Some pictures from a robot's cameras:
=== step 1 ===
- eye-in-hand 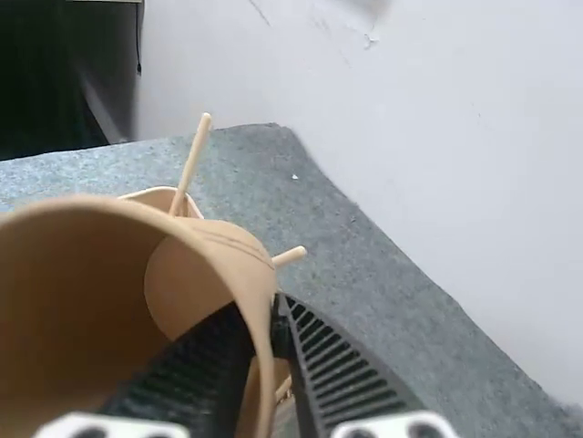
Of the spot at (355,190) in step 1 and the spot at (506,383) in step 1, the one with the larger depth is the spot at (355,190) in step 1.
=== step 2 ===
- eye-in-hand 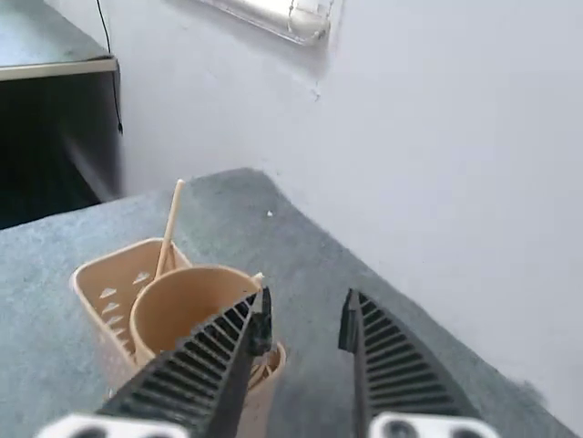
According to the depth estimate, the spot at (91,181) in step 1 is 468 millimetres from the camera.
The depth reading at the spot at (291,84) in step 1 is 591 millimetres.
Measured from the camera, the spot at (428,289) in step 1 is 455 millimetres away.
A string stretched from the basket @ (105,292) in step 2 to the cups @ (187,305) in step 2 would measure 91 millimetres.
